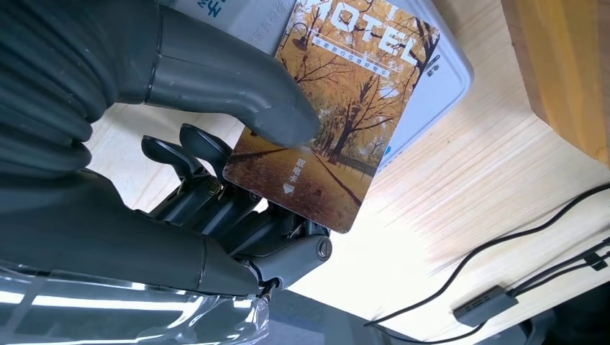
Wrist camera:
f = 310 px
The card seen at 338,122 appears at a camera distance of 13.2 centimeters.
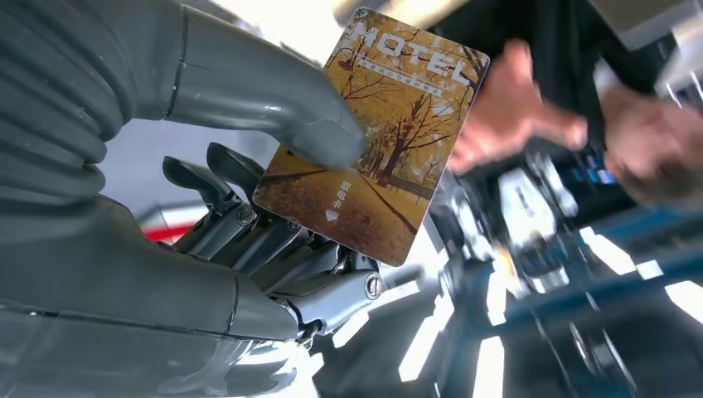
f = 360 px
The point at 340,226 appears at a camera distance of 12.6 centimeters.
